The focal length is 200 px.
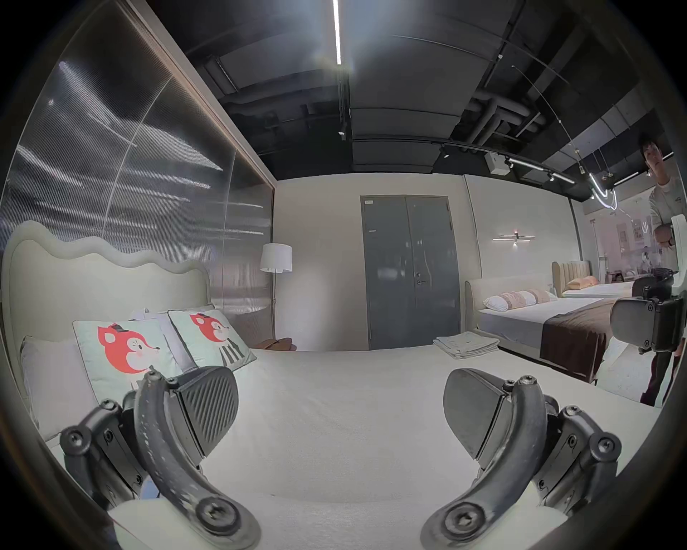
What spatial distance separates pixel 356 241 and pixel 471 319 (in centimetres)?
206.7

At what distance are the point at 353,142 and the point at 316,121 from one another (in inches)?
46.64

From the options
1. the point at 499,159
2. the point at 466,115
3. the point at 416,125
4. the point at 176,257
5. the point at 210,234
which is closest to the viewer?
the point at 176,257

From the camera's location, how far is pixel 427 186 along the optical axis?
9.667ft

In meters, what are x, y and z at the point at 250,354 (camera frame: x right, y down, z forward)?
(-0.539, 0.459, 1.030)

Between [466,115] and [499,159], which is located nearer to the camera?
[466,115]

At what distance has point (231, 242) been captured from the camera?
1870 mm

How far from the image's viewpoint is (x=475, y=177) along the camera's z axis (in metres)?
2.896

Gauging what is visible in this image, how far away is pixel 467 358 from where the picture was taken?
34.06 inches

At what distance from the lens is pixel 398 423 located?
1.536 ft

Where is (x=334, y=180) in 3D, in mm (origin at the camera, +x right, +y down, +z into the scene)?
(-152, -1499, 3026)

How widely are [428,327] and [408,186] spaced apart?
2.210 meters

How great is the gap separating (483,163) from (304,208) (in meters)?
3.510

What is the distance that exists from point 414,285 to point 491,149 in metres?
2.429

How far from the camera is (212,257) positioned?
5.101 ft

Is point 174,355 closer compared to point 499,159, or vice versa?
point 174,355

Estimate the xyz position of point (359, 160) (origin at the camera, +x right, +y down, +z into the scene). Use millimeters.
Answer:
(226, -1696, 2720)

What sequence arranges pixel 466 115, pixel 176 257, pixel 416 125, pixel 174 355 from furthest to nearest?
pixel 466 115
pixel 416 125
pixel 176 257
pixel 174 355

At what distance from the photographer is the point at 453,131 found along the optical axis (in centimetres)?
275.5

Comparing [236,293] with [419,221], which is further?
[419,221]

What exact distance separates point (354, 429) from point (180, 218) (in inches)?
64.30

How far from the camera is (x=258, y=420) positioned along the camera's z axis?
482mm

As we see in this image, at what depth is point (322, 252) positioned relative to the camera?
2.921m
